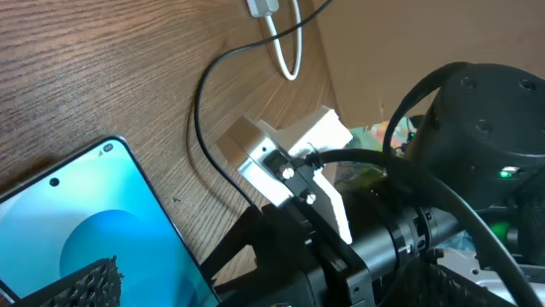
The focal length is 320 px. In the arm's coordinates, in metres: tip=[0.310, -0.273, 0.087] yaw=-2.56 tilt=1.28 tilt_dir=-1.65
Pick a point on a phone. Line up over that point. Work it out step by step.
Phone: at (80, 216)
Where the gripper would land: (54, 281)
Gap right in the picture: about -0.003 m
Gap up in the picture: about 0.027 m
Picture right, in the arm's axes = (cos(yaw), sin(yaw)) = (cos(-2.56), sin(-2.56)) = (-0.836, -0.549)
Picture up, in the arm's axes = (-sin(yaw), cos(yaw)) = (0.549, -0.836)
Move = gap right * picture right + gap up * picture up = -0.003 * (-0.836, -0.549) + 0.027 * (0.549, -0.836) = (0.017, -0.021) m
Target = tip + move = (0.310, -0.273) + (0.017, -0.021) = (0.327, -0.294) m
Distance to move = sqrt(0.017^2 + (-0.021)^2) = 0.027 m
Lined up to begin with (within 0.02 m)? 0.027 >= 0.02, so no
